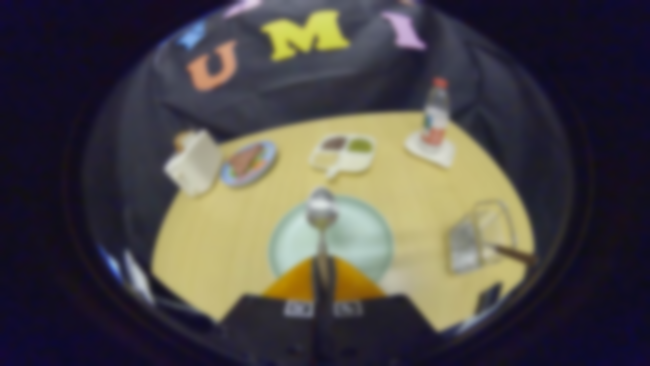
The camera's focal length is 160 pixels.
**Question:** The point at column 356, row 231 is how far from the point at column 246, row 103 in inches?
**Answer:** about 30.8 inches

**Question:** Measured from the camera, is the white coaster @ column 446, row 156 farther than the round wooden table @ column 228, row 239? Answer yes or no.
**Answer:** yes

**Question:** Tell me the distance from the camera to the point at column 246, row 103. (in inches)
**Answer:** about 24.1 inches

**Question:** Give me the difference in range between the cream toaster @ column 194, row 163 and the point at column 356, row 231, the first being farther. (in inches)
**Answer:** about 3.7 inches

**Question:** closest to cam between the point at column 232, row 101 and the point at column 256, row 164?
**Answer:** the point at column 256, row 164

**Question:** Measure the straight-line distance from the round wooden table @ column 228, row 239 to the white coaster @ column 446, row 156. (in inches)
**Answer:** about 22.2 inches

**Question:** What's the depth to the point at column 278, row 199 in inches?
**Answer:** about 13.6 inches

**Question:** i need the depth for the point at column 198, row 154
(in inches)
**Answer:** about 14.7 inches

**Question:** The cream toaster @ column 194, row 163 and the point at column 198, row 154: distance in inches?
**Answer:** about 1.7 inches

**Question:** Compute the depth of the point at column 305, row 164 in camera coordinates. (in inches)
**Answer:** about 16.5 inches

